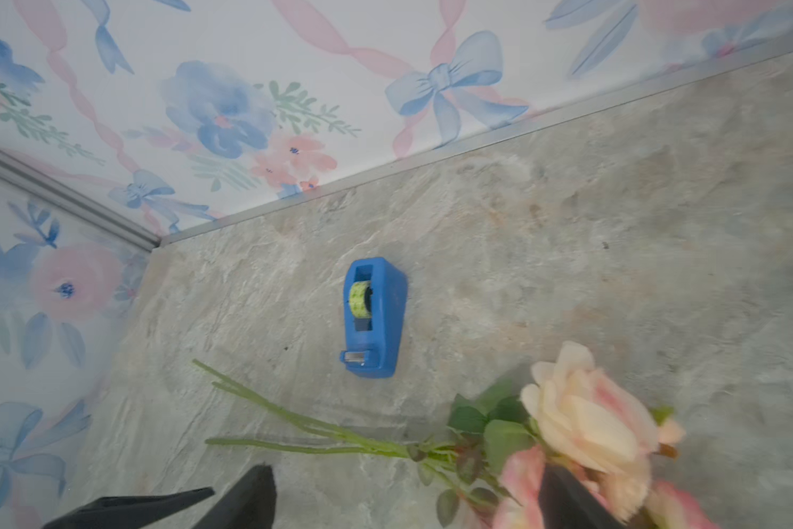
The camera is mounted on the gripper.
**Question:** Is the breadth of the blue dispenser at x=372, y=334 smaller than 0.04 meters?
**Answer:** No.

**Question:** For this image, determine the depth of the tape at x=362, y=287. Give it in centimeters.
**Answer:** 37.7 centimeters.

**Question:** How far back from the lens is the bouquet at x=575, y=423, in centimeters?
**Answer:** 21.7 centimeters.

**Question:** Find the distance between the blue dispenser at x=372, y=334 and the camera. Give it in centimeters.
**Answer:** 38.2 centimeters.

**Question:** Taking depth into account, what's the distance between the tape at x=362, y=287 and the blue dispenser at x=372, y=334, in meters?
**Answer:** 0.048 meters.

